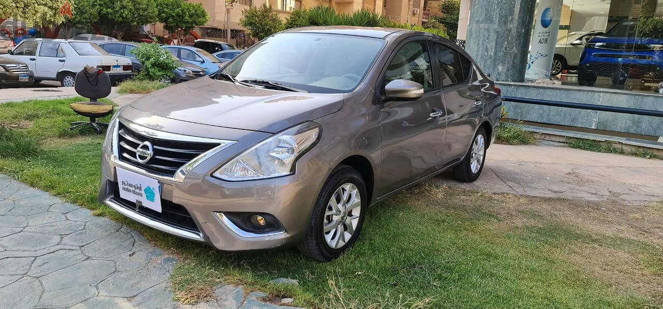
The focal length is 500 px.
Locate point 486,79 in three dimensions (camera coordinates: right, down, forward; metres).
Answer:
(1.76, -0.85, 5.71)

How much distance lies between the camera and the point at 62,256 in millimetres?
3191

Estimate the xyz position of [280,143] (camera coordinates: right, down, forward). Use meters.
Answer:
(-0.30, -0.06, 2.97)

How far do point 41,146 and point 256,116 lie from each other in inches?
158

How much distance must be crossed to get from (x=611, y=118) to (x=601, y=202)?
451 cm

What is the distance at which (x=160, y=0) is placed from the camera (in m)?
34.3

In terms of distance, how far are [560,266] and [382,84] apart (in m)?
1.82

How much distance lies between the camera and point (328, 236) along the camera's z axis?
10.8ft

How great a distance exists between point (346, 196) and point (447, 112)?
5.63 ft

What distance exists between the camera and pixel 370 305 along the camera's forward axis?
2.76m

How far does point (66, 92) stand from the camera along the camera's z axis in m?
11.2

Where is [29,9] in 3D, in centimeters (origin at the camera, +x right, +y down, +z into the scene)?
(-491, -237, 818)

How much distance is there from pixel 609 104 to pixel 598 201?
4.69 metres

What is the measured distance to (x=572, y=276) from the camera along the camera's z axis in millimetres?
3389

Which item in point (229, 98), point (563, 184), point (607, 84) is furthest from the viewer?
point (607, 84)

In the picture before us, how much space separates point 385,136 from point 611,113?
717 centimetres

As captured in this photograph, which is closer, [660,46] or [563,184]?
[563,184]

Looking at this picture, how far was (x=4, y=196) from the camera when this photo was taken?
4.17 m

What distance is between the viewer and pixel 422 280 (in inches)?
123

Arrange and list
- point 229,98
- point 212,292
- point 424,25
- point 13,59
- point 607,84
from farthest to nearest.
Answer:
point 424,25, point 13,59, point 607,84, point 229,98, point 212,292

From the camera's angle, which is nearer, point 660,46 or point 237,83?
point 237,83

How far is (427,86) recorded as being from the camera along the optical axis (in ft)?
14.6

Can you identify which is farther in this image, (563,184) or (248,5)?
(248,5)
